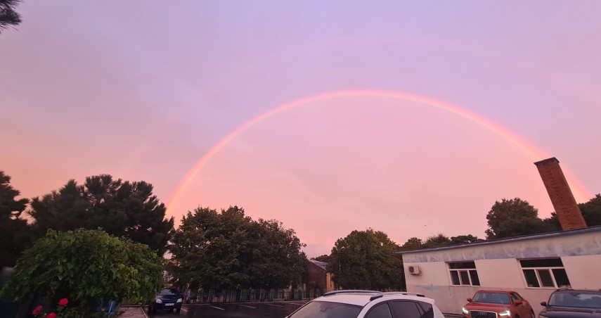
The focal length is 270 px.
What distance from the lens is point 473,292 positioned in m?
17.5

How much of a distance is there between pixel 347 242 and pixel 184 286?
73.2 feet

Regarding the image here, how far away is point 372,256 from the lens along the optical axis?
128 feet

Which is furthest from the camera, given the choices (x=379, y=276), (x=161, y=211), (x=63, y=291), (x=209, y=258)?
(x=379, y=276)

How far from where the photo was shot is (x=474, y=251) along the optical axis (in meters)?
18.0

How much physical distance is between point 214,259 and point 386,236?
33.1 meters

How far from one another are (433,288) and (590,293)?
11535 millimetres

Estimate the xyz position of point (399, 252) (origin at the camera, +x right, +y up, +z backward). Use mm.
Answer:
(8456, -8006, -23438)

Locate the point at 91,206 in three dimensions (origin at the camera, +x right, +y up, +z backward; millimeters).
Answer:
(-16814, -3821, -22125)

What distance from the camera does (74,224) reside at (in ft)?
68.4

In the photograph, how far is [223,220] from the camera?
3422cm

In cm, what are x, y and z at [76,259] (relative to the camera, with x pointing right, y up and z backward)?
(-507, -227, -621)

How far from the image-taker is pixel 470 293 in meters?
17.7

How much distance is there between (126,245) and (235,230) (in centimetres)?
2733

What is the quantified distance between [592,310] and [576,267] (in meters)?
6.80

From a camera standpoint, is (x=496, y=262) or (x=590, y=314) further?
(x=496, y=262)

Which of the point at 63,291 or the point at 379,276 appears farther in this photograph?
the point at 379,276

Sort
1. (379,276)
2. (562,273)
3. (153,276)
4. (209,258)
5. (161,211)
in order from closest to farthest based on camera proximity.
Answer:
(153,276)
(562,273)
(161,211)
(209,258)
(379,276)

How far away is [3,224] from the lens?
59.0ft

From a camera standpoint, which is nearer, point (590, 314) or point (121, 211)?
point (590, 314)

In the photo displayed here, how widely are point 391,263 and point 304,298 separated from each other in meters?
14.0

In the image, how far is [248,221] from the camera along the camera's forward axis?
119ft

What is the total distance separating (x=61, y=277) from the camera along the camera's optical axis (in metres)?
5.89
